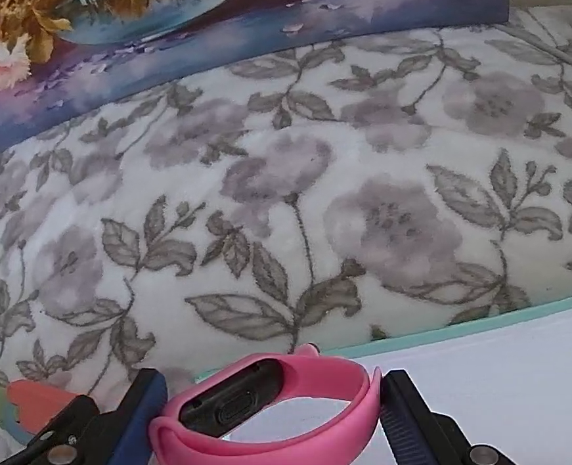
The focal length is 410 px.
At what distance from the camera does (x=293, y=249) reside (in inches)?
8.78

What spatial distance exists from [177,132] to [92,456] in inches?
9.96

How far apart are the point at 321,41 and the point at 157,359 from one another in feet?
0.870

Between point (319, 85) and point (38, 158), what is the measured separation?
262 mm

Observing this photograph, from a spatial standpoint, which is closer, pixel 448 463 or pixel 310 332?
pixel 448 463

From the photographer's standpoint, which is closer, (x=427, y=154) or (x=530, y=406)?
(x=530, y=406)

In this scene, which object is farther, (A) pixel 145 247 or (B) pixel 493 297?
(A) pixel 145 247

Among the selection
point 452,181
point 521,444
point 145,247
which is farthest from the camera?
point 145,247

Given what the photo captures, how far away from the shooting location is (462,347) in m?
0.176

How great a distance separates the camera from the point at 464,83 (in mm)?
255

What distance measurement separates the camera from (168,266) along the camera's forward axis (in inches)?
9.27

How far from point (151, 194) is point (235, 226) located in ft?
0.235

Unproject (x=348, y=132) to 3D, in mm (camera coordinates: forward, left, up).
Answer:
(252, -40, 64)

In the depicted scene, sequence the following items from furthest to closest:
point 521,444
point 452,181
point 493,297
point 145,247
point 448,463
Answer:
point 145,247
point 452,181
point 493,297
point 521,444
point 448,463

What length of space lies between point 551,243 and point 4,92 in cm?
45.2

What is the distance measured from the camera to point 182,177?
10.47 inches

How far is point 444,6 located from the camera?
27.4 centimetres

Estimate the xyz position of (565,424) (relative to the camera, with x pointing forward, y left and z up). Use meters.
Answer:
(0.146, -0.139, -0.089)

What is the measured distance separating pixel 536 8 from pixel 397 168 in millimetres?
258

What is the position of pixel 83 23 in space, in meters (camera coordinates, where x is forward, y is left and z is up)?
(0.267, 0.161, 0.175)

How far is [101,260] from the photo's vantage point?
0.819 ft

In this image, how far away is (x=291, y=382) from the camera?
4.81 inches

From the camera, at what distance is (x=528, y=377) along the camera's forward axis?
16.1 centimetres
